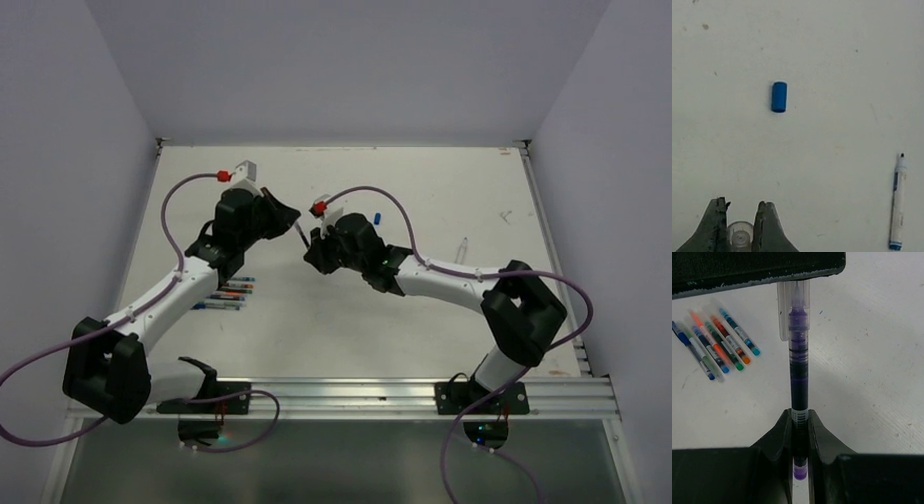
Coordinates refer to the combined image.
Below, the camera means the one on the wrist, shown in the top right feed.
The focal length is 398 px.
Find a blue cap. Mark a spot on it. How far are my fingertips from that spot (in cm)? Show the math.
Where the fingertips would meet: at (751, 209), depth ≈ 14.8 cm
Blue cap: at (780, 97), depth ≈ 42.4 cm
Forward = object depth - fingertip depth = 42.4 - 14.8 = 27.6 cm
Right of the fingertips ≈ 1.5 cm
Down from the fingertips ≈ -7.4 cm
Distance = sqrt(forward^2 + right^2 + down^2) = sqrt(27.6^2 + 1.5^2 + (-7.4)^2) = 28.6 cm
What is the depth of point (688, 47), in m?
0.370
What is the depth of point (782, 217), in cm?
41.1
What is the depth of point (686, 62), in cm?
36.7
